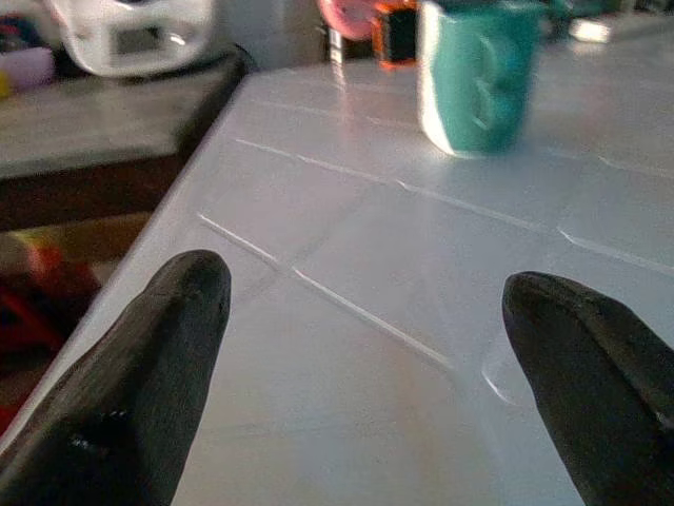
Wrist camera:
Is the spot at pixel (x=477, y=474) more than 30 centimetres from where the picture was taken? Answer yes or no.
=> no
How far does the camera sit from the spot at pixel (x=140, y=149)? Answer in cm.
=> about 45.8 centimetres
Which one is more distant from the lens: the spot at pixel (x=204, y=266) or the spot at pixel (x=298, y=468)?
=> the spot at pixel (x=298, y=468)
